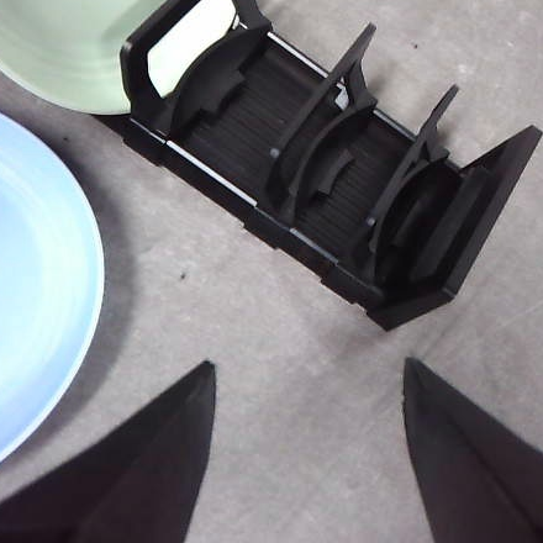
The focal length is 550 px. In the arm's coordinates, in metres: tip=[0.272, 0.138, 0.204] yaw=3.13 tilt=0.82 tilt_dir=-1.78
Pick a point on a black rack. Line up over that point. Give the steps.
Black rack: pixel (283, 138)
Spot straight below the gripper: (231, 447)
Offset right in the picture ~ 0.005 m
Offset up in the picture ~ 0.131 m
Picture right, in the arm's axes = (cos(yaw), sin(yaw)) = (cos(3.13), sin(3.13)) = (-1.000, 0.012)
Picture up, in the arm's axes = (-sin(yaw), cos(yaw)) = (-0.012, -1.000)
Move = offset right * picture right + offset up * picture up = 0.005 * (-1.000, 0.012) + 0.131 * (-0.012, -1.000) = (-0.007, -0.131) m
Goal = tip + move = (0.272, 0.138) + (-0.007, -0.131) = (0.265, 0.007) m
Distance to move = sqrt((-0.007)**2 + (-0.131)**2) = 0.131 m
Already lined up (within 0.02 m)? 0.131 >= 0.02, so no
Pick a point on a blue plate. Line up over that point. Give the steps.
Blue plate: pixel (4, 259)
Spot straight below the gripper: (231, 447)
Offset right in the picture ~ -0.122 m
Offset up in the picture ~ 0.084 m
Picture right, in the arm's axes = (cos(yaw), sin(yaw)) = (cos(3.13), sin(3.13)) = (-1.000, 0.012)
Picture up, in the arm's axes = (-sin(yaw), cos(yaw)) = (-0.012, -1.000)
Move = offset right * picture right + offset up * picture up = -0.122 * (-1.000, 0.012) + 0.084 * (-0.012, -1.000) = (0.121, -0.085) m
Goal = tip + move = (0.272, 0.138) + (0.121, -0.085) = (0.393, 0.053) m
Distance to move = sqrt(0.121**2 + (-0.085)**2) = 0.148 m
Already lined up (within 0.02 m)? 0.148 >= 0.02, so no
